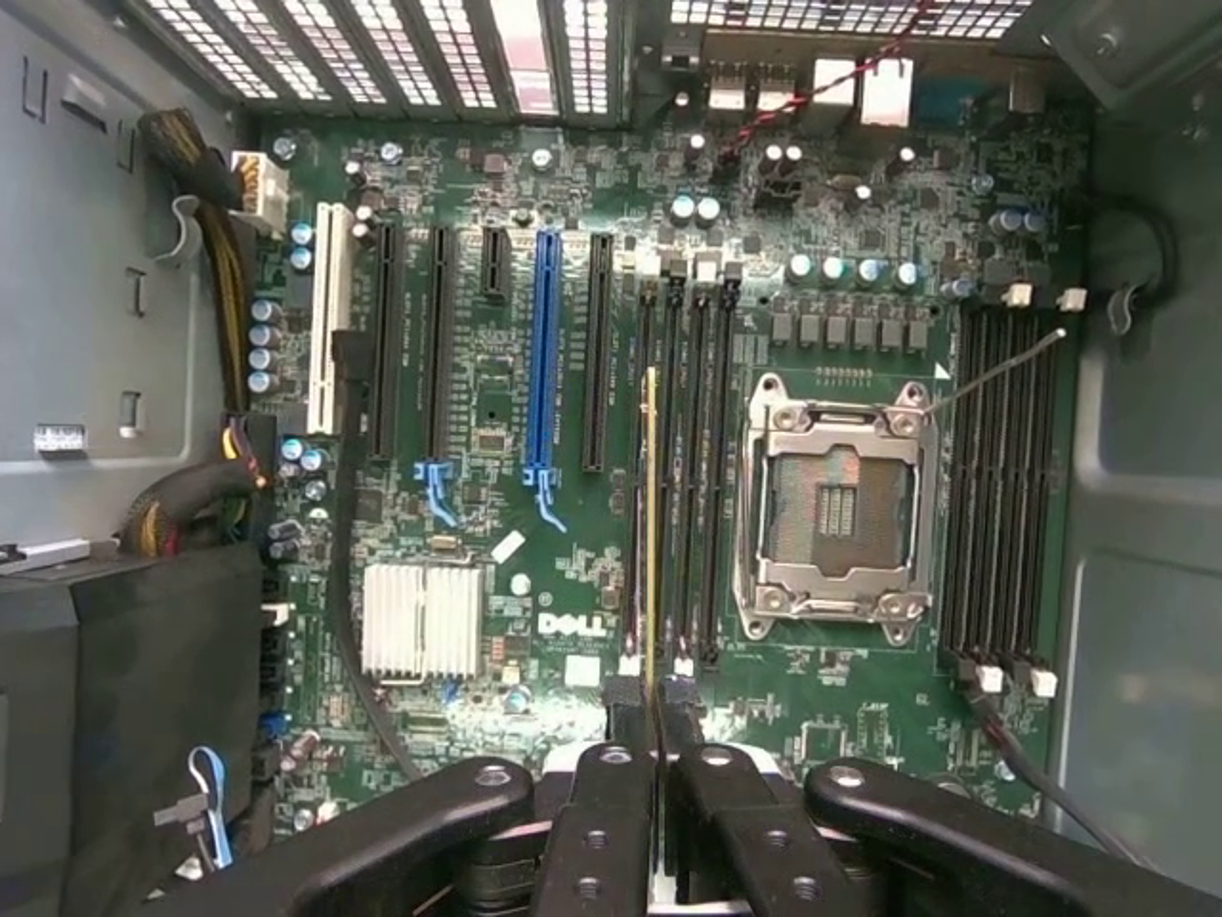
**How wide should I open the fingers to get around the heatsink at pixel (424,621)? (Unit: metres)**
Probably around 0.046 metres.

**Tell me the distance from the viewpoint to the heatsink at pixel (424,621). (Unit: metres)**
Roughly 0.291 metres from the viewpoint.

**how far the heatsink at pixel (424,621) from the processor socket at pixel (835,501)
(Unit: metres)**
I get 0.165 metres.

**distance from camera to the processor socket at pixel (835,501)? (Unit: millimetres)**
The depth is 291 millimetres.

